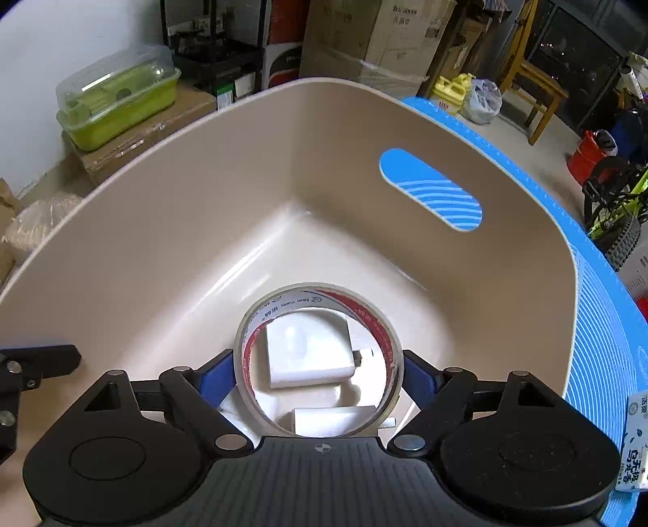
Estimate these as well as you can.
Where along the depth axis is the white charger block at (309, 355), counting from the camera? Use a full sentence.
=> Relative to the camera, the white charger block at (309, 355) sits at a depth of 17.3 cm.
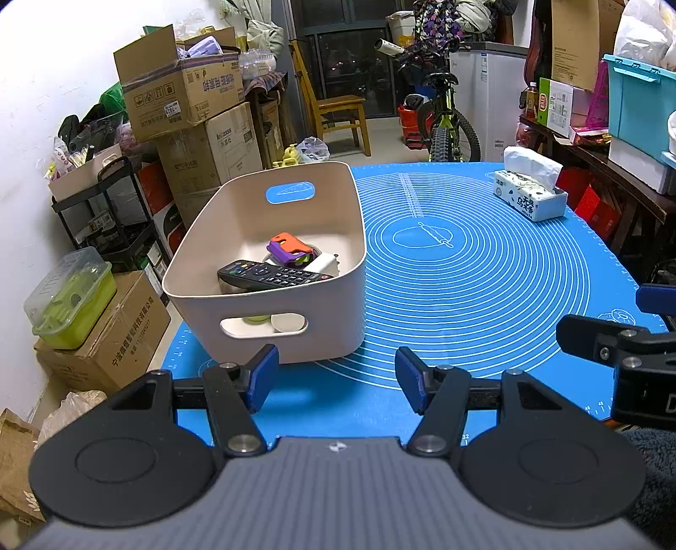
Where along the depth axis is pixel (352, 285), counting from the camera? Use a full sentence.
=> Relative to the camera, pixel (352, 285) sits at a depth of 25.7 cm.
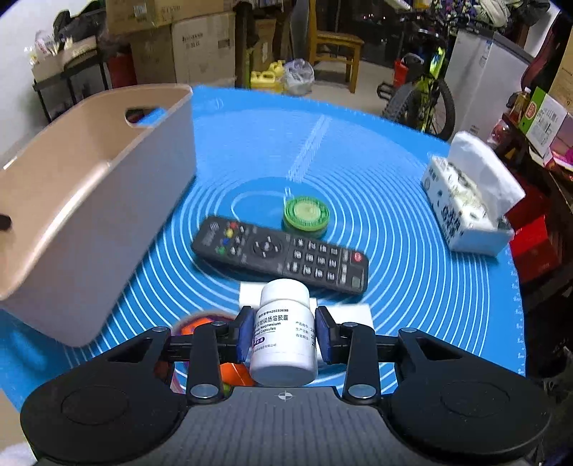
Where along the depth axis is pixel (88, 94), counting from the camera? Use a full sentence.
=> Relative to the camera, pixel (88, 94) sits at a depth of 79.5 cm.
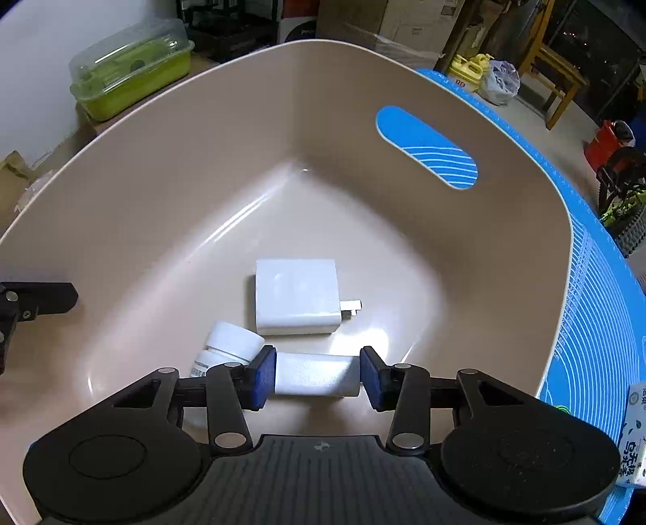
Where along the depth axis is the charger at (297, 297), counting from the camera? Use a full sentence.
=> Relative to the camera, the charger at (297, 297) sits at a depth of 17.7 cm.
